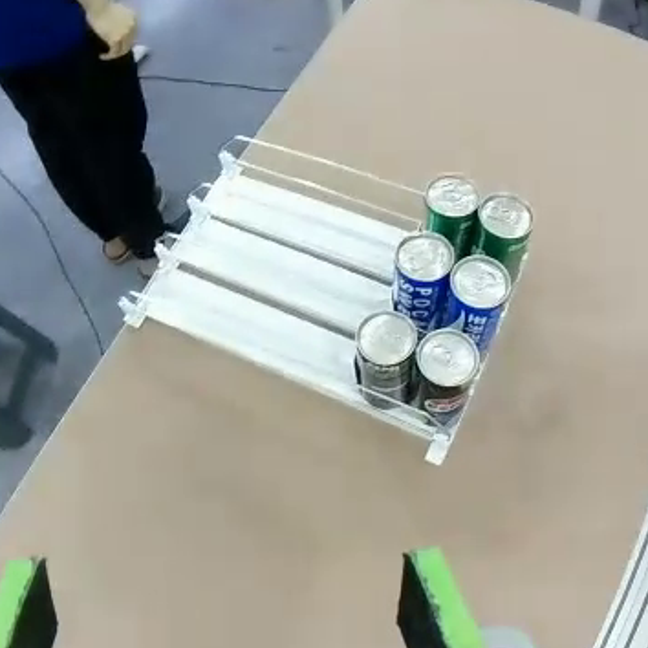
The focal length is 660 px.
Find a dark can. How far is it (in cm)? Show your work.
Pixel: (385, 337)
Endpoints: (356, 359), (414, 359)
Span in pixels = 414 − 356 = 58 px
True span ≈ 5.0 cm
Depth = focal length × true span ÷ span in pixels = 660 × 5.0 ÷ 58 = 56.9 cm
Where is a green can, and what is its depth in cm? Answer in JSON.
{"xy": [451, 198], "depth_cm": 56.8}
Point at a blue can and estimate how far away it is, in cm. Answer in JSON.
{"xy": [427, 253], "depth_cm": 55.0}
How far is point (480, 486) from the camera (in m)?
0.599
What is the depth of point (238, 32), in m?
2.215
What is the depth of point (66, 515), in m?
0.668
